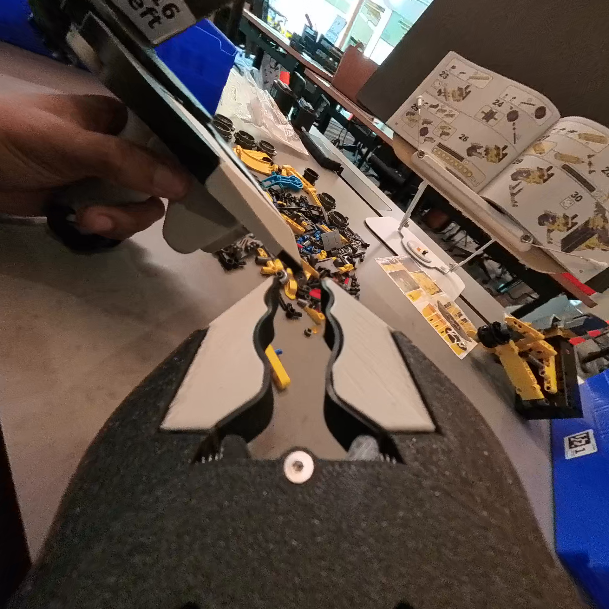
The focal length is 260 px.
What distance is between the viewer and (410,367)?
80 mm

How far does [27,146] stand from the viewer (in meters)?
0.120

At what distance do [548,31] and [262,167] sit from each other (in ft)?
1.366

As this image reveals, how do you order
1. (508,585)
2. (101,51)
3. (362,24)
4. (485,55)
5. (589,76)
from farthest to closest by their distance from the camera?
1. (362,24)
2. (485,55)
3. (589,76)
4. (101,51)
5. (508,585)

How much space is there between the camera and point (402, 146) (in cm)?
41.4

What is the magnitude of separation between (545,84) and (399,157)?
186mm

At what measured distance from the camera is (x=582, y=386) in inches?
14.30

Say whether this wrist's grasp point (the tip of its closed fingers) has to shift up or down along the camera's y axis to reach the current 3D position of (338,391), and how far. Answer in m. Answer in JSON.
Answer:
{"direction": "down", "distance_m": 0.039}

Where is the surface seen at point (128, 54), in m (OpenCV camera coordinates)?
(-0.076, -0.108, 0.110)

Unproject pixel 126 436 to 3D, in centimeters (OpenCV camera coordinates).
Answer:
(-4.2, 3.1, 6.1)

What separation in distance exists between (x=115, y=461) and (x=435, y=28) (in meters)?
0.616

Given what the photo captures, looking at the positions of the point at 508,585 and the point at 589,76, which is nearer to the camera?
the point at 508,585

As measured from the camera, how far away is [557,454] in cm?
30.0

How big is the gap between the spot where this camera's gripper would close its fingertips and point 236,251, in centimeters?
11.7

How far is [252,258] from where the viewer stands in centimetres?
26.7

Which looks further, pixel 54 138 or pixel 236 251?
pixel 236 251

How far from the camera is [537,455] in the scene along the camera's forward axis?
290mm

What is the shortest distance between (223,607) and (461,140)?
0.497 metres

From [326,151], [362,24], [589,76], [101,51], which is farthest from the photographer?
[362,24]

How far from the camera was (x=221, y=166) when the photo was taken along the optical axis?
120mm

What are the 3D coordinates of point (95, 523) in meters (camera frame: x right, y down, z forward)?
(-0.039, 0.040, 0.047)

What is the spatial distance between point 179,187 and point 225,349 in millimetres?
96

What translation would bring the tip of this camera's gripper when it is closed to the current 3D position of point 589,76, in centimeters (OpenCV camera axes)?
(35.3, -26.8, 16.4)

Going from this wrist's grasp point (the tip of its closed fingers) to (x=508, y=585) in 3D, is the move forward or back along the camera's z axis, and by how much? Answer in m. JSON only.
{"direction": "back", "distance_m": 0.114}

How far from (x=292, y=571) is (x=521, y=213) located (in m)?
0.444

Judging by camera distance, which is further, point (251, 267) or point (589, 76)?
point (589, 76)

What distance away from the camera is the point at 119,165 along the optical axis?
12.5 centimetres
